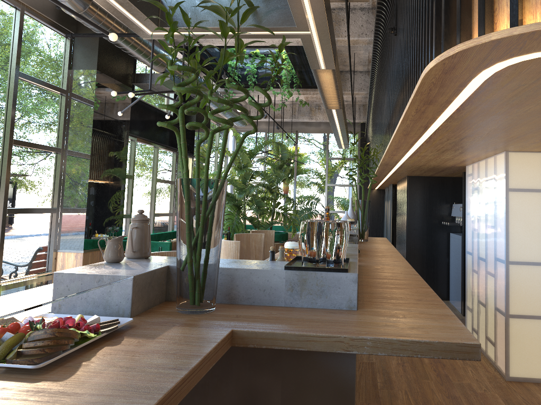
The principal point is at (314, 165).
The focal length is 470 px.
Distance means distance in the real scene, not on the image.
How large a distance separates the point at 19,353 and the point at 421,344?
1154 mm

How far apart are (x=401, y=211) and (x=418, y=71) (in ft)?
21.8

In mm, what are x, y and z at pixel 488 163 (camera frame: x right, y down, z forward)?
(1783, -14, 4829)

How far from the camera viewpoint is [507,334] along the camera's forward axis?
4132 millimetres

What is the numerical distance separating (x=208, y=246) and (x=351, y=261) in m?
0.86

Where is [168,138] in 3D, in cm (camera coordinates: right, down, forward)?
(-305, -54, 976)

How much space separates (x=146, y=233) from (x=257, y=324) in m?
0.87

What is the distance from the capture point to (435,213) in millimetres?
7780

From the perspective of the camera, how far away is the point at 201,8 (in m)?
2.25

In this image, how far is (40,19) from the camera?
592cm

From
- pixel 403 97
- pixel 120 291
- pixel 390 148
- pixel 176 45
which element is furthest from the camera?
pixel 176 45

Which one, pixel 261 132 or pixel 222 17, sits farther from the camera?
pixel 261 132

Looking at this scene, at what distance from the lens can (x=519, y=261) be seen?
13.7 ft

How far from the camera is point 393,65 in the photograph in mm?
4258

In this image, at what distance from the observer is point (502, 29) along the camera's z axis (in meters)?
1.59

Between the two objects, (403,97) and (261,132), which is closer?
(403,97)

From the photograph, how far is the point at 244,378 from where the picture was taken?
197 centimetres

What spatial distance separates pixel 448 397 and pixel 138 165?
22.8 ft

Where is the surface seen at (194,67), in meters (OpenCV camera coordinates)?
(-0.51, -0.41, 1.98)

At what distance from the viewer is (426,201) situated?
25.6 ft

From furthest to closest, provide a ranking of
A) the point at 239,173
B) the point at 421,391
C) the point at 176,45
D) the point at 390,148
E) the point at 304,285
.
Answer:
the point at 239,173 > the point at 176,45 > the point at 390,148 > the point at 421,391 > the point at 304,285

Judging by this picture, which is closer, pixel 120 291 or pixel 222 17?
pixel 120 291

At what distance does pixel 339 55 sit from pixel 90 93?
15.3 feet
